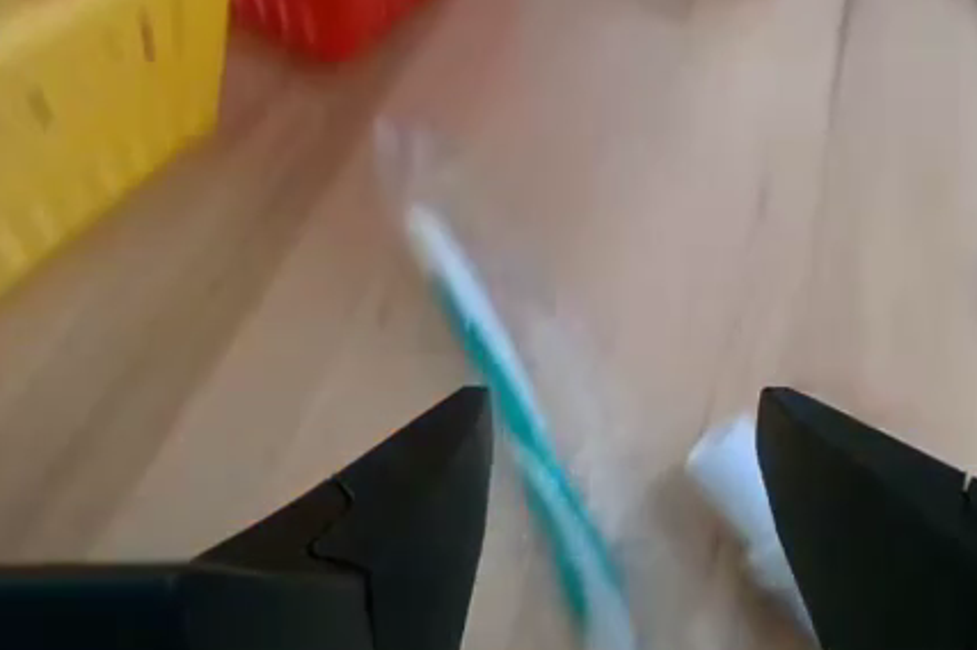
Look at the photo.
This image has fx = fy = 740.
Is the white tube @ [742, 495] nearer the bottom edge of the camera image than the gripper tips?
Yes.
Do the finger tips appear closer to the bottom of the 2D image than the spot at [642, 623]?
No.
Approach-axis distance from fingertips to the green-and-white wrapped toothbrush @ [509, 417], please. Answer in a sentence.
Along the gripper's pointing direction, the green-and-white wrapped toothbrush @ [509, 417] lies ahead of the fingertips by 0.030 meters.
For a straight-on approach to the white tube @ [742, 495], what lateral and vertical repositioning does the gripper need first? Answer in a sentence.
Getting the TCP in line with the white tube @ [742, 495] takes 0.024 meters to the right and 0.029 meters down.
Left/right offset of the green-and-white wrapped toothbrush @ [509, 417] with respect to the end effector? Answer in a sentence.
The lateral offset of the green-and-white wrapped toothbrush @ [509, 417] from the gripper fingertips is 0.021 meters to the left.
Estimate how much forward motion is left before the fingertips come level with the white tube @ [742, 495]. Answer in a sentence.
Moving straight along its axis, the tool tip reaches the level of the white tube @ [742, 495] after 0.024 meters.
